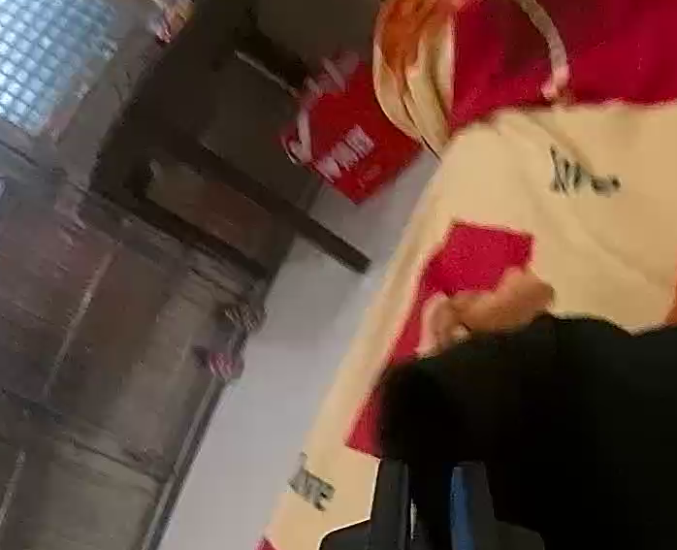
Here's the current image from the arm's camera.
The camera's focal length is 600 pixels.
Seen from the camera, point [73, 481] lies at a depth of 201.9 cm.
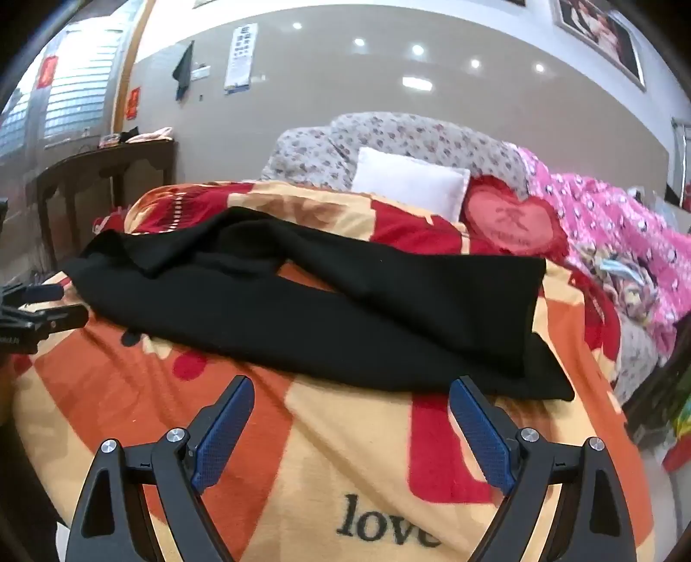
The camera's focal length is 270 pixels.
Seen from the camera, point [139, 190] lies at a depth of 136.8 cm.
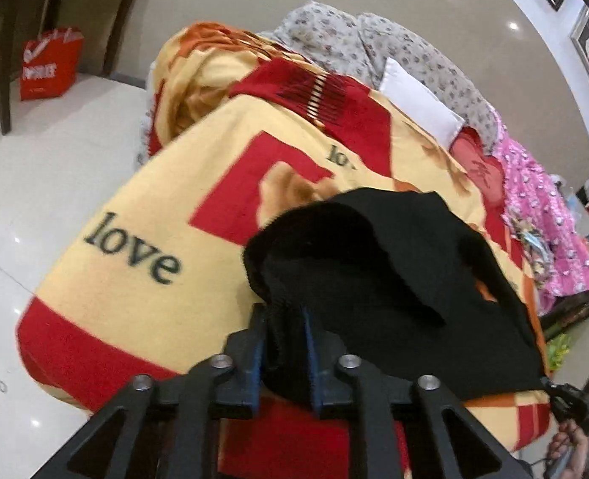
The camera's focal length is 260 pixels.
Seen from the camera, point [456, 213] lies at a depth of 36.1 cm.
